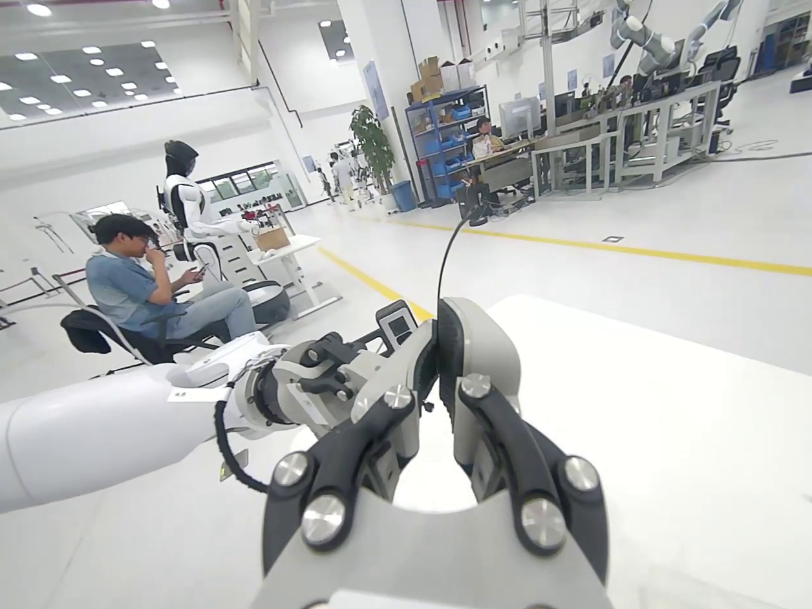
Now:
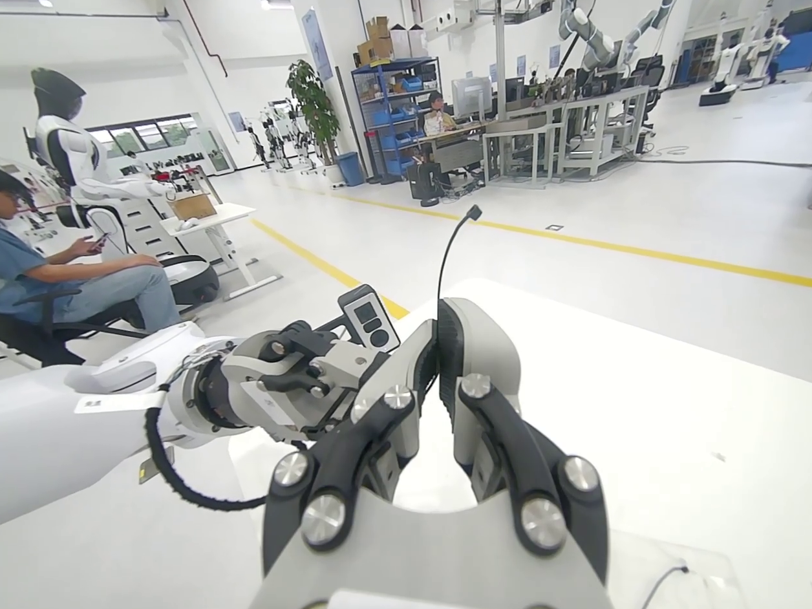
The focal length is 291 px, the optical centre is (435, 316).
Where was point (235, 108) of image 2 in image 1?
[307, 152]
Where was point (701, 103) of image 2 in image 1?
[792, 90]
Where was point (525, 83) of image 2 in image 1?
[576, 96]
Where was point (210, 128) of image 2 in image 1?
[288, 171]
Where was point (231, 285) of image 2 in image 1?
[299, 306]
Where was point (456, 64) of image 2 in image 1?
[505, 88]
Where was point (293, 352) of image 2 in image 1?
[326, 359]
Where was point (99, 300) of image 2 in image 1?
[199, 320]
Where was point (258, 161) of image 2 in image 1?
[325, 196]
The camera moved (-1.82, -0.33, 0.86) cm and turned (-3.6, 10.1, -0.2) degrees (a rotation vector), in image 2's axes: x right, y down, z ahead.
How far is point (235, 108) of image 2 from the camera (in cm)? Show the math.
Same point in image 1: (307, 152)
Lens distortion: small
Without the rotation = (307, 152) rotated by (3.6, -10.1, 0.2) degrees = (233, 107)
Disparity in x = 233 − 235 = -2 px, too small to triangulate
Estimated depth ≈ 537.0 cm
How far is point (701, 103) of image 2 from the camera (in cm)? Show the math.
Same point in image 1: (792, 90)
Lens distortion: too large to triangulate
Estimated depth ≈ 458.1 cm
